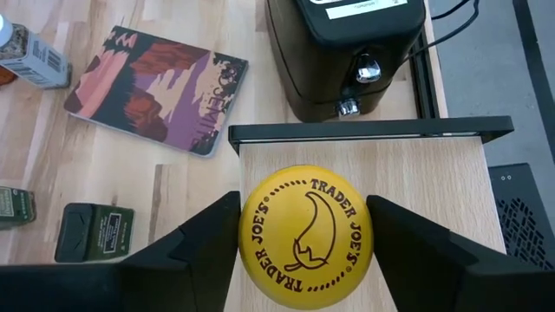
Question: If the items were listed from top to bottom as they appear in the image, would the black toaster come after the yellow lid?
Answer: No.

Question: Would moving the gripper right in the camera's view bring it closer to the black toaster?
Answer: Yes.

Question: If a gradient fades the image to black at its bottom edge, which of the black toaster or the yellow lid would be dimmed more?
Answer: The yellow lid.

